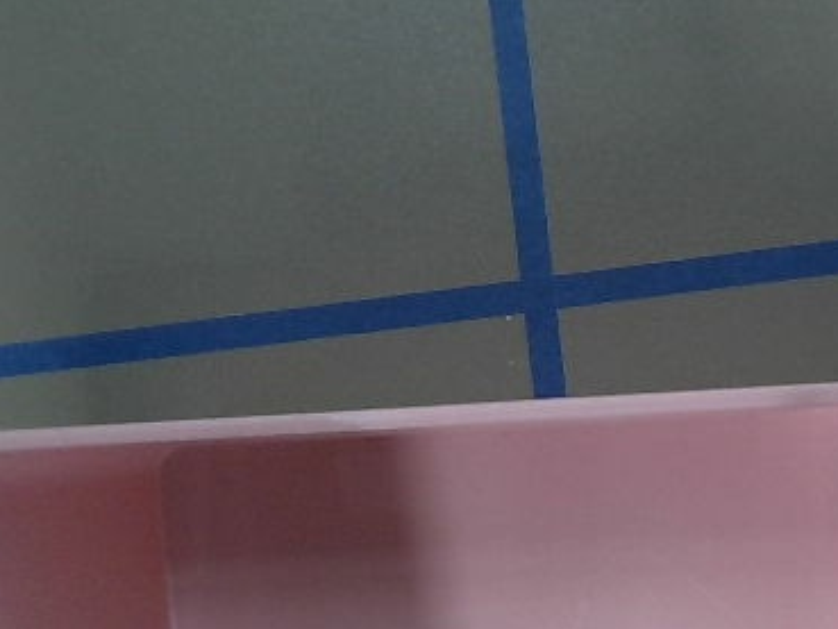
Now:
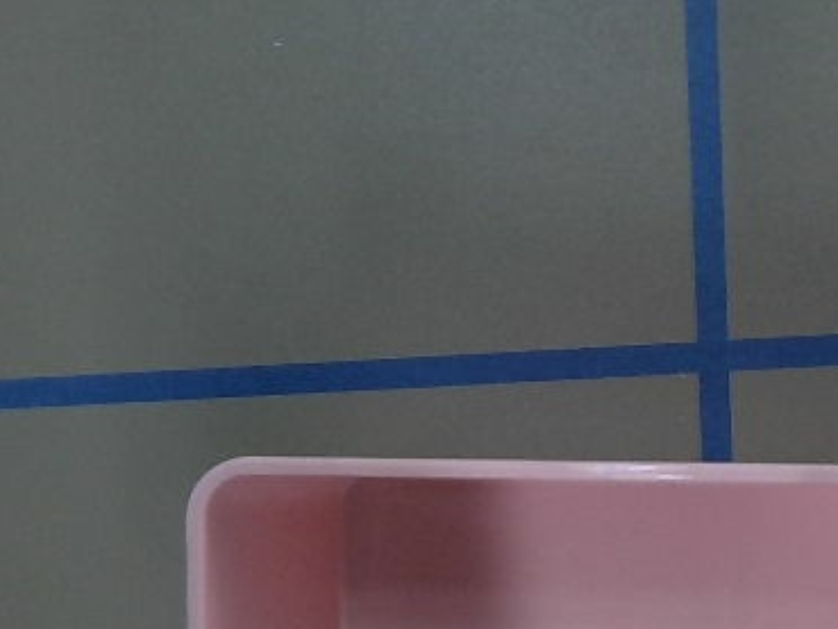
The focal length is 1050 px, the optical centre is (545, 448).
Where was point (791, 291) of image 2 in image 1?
[614, 220]
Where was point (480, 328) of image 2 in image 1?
[290, 281]
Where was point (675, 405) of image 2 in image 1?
[504, 349]
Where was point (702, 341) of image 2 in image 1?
[525, 279]
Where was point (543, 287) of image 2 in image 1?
[353, 233]
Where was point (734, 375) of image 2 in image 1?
[562, 313]
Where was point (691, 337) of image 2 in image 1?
[513, 275]
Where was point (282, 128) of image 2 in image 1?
[61, 80]
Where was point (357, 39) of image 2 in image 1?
out of view
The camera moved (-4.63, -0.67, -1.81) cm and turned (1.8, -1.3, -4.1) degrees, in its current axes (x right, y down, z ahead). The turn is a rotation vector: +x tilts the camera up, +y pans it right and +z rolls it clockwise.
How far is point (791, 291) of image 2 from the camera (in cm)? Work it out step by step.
In image 1: (614, 220)
Lens distortion: small
With the camera's turn undone = (614, 220) rotated by (-1.8, 1.3, 4.1) degrees = (652, 260)
Disparity in x = 652 − 791 = -139 px
Pixels from centre = 652 − 545 = 107 px
Depth = (focal length × move right − pixels from centre × move ahead) ÷ disparity = (1050 × (-4.63) − 107 × (-1.81)) ÷ (-139) = (-4861.5 − (-193.67)) ÷ (-139) = -4667.83 ÷ (-139) = 33.6 cm
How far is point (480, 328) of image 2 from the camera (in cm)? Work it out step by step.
In image 1: (290, 281)
Lens distortion: small
With the camera's turn undone = (290, 281) rotated by (-1.8, 1.3, 4.1) degrees = (327, 299)
Disparity in x = 327 − 480 = -153 px
Pixels from centre = 327 − 545 = -218 px
Depth = (focal length × move right − pixels from centre × move ahead) ÷ disparity = (1050 × (-4.63) − (-218) × (-1.81)) ÷ (-153) = (-4861.5 − 394.58) ÷ (-153) = -5256.08 ÷ (-153) = 34.4 cm
